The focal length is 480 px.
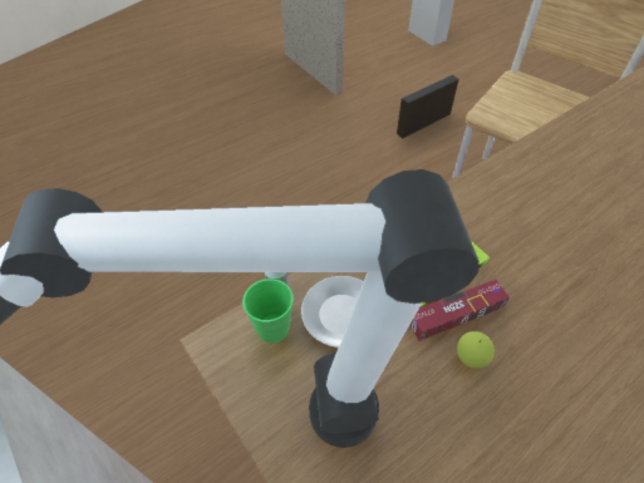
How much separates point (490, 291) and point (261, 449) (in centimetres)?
49.7

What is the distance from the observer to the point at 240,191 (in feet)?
6.910

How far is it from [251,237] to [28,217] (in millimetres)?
269

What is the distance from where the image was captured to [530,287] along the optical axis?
95.5cm

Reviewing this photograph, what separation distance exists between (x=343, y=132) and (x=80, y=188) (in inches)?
47.29

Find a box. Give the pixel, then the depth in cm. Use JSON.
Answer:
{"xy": [458, 309], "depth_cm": 88.6}

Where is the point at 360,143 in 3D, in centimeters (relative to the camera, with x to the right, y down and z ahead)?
(18.9, -47.1, 229.9)

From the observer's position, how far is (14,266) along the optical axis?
1.736 ft

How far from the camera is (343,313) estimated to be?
921mm

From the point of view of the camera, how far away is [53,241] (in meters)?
0.531

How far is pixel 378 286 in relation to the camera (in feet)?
1.576

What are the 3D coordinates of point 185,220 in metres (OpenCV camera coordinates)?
(-0.139, -0.022, 0.497)

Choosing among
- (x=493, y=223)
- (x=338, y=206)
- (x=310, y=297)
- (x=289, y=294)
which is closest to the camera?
(x=338, y=206)

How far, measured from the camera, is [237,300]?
1766 millimetres

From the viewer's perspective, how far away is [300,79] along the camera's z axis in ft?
8.626

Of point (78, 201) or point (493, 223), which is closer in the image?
point (78, 201)

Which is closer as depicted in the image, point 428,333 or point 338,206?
point 338,206

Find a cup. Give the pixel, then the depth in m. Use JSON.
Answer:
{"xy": [269, 306], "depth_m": 0.902}

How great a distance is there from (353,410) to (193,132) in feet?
6.422
